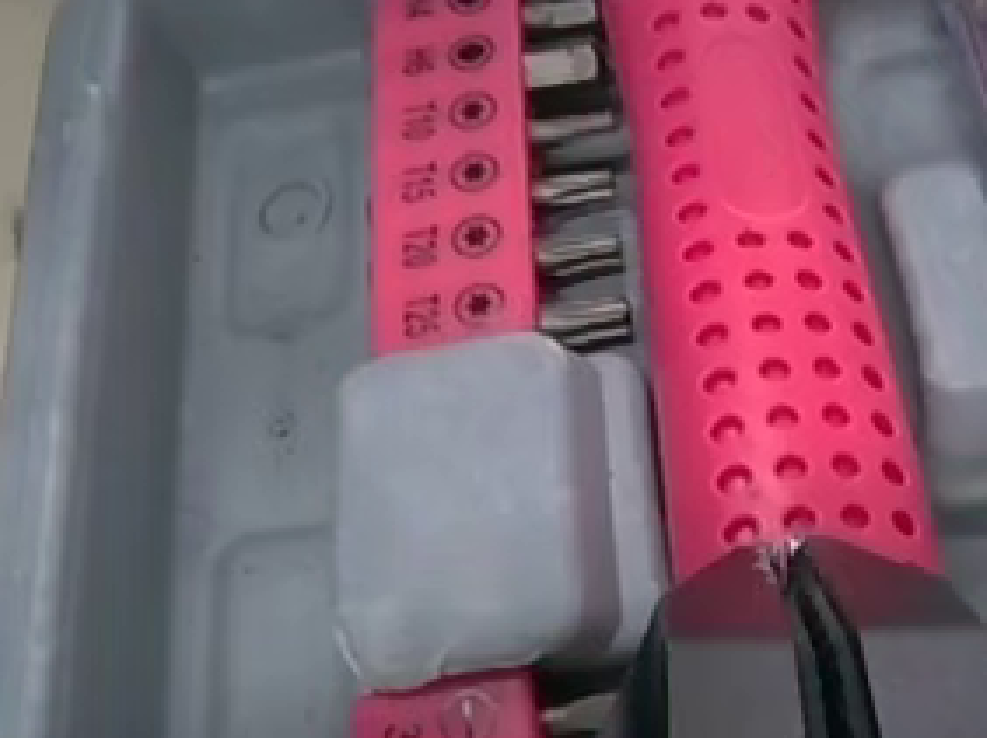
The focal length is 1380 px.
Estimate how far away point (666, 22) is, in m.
0.140
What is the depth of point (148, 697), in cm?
12.7
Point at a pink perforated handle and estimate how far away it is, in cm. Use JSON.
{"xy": [789, 438], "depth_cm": 11.7}
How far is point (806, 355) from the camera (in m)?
0.121
